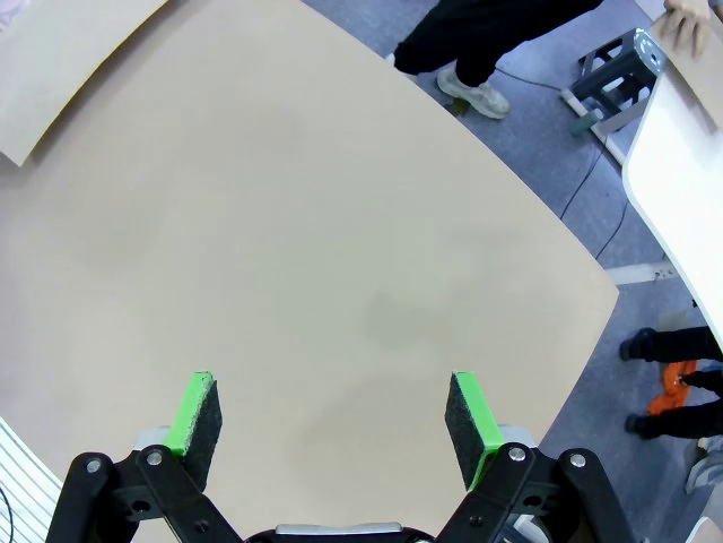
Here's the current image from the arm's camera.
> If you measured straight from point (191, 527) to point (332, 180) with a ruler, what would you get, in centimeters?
37.0 centimeters
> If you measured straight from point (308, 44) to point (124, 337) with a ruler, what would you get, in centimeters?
37.0 centimeters
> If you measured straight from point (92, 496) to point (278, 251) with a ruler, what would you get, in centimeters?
32.7 centimeters
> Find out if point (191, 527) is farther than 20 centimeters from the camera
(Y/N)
N
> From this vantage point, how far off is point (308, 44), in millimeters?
410 millimeters
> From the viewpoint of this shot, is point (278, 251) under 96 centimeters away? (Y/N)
Y
